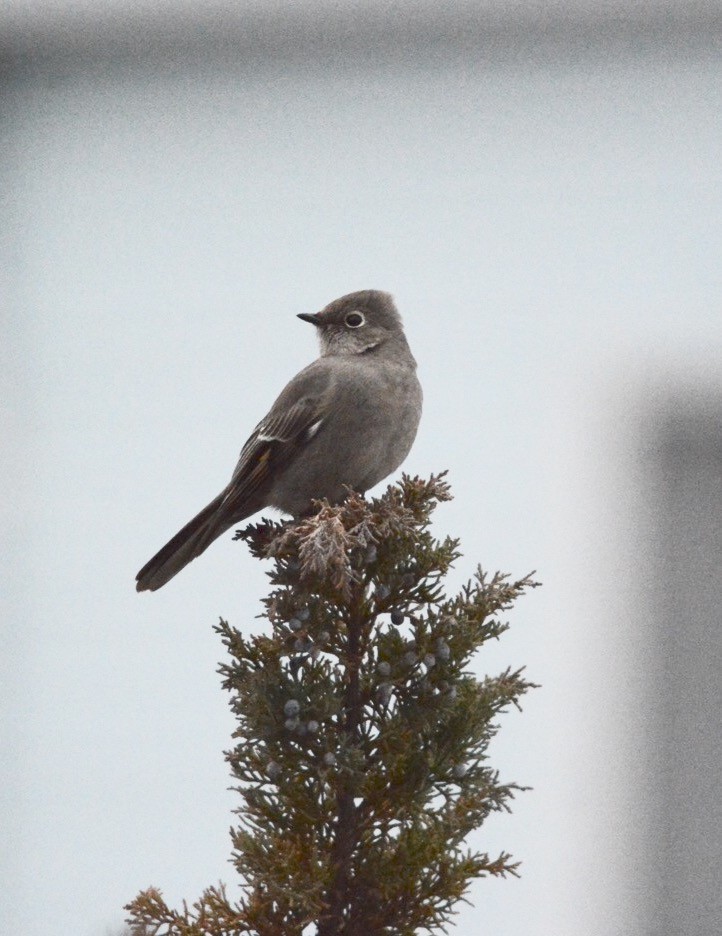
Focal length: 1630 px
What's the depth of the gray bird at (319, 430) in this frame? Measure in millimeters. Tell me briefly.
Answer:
About 804 millimetres.
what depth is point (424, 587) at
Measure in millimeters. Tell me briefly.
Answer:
Approximately 687 millimetres.
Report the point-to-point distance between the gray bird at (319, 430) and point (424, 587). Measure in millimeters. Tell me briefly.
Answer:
Straight line: 144 millimetres.
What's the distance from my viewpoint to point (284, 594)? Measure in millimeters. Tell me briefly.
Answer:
Around 679 millimetres.
